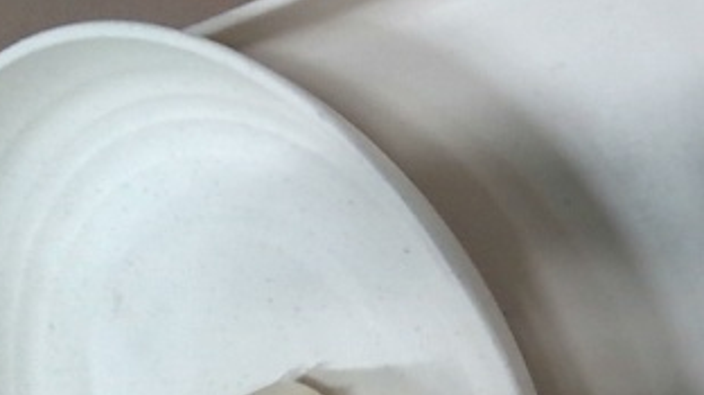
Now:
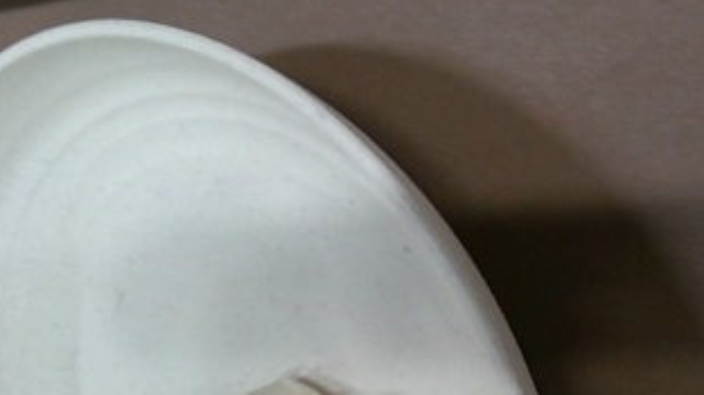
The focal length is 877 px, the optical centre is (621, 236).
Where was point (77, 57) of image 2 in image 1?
moved
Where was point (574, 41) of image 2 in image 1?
out of view
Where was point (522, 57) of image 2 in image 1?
out of view
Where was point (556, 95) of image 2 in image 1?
out of view
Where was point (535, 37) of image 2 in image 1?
out of view
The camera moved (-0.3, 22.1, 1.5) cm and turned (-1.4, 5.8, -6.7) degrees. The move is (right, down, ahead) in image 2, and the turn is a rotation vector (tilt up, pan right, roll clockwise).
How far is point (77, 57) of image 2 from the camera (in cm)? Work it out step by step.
In image 1: it moved, so can't triangulate
Depth by eye ≈ 17.0 cm
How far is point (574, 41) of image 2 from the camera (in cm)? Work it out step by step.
In image 1: out of view, so can't triangulate
Depth by eye ≈ 16.8 cm
